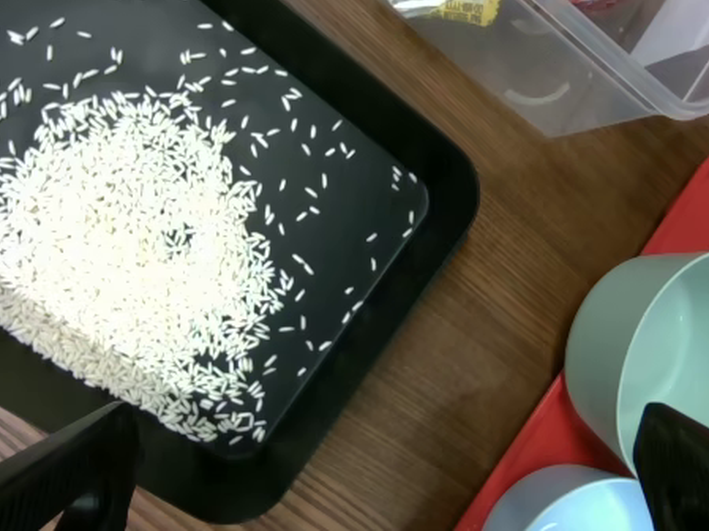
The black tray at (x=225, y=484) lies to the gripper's left.
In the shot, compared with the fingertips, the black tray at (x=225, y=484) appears lower.
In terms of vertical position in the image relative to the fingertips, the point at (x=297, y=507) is further down.
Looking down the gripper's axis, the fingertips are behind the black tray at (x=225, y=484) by 8.5 cm.
